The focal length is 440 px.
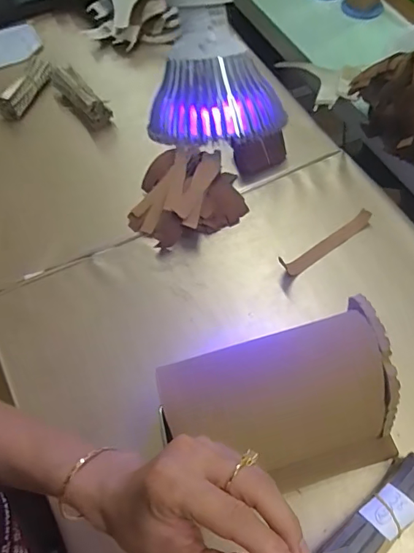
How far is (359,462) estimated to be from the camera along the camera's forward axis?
0.388 meters

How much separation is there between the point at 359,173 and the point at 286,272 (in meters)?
0.208

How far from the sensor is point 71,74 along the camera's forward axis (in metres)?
0.823

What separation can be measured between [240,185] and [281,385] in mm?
361

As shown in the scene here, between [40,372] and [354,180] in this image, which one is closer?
[40,372]

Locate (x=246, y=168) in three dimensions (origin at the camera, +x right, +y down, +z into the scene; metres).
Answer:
(0.066, -0.143, 0.697)

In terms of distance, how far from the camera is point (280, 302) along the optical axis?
21.20 inches

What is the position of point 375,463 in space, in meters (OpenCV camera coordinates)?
(0.168, 0.185, 0.387)

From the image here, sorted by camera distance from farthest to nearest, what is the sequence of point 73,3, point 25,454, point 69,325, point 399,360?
point 73,3, point 69,325, point 399,360, point 25,454

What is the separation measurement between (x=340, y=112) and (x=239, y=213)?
14.40 inches

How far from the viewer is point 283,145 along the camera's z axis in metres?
0.689

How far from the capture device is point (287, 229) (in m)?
0.609

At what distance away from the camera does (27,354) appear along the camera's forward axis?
531mm

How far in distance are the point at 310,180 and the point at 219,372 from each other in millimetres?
368

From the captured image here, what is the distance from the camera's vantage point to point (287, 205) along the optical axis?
63.6cm

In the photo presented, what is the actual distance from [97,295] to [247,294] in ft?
0.599

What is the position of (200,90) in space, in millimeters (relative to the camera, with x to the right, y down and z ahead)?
(1, -103, 304)

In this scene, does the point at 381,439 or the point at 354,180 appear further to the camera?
the point at 354,180

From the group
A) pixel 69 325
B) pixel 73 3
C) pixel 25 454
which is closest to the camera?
pixel 25 454

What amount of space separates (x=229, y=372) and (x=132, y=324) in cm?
18.0

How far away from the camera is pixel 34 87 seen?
861 mm

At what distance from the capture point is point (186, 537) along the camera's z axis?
0.681ft

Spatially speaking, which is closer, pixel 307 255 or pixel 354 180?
pixel 307 255
